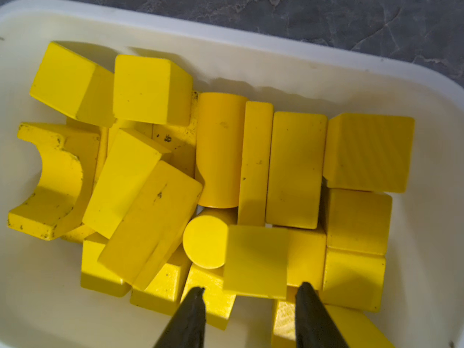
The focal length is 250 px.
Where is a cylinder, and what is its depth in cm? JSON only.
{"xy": [220, 151], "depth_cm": 14.2}
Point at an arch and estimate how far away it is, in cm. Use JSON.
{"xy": [60, 180], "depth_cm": 15.3}
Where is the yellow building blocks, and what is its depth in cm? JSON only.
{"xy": [296, 169], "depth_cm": 13.5}
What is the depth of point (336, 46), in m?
0.156
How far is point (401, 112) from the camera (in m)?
0.116
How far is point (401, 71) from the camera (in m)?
0.095
